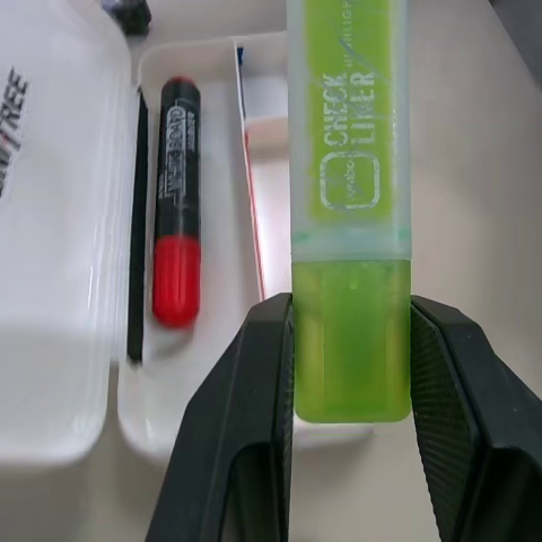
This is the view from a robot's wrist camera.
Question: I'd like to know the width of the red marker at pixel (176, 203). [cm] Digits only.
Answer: 1.6

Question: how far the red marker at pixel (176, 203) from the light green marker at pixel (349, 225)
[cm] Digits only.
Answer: 9.9

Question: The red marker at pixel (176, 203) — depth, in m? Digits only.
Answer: 0.168

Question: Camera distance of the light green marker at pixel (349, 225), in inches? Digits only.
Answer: 3.6

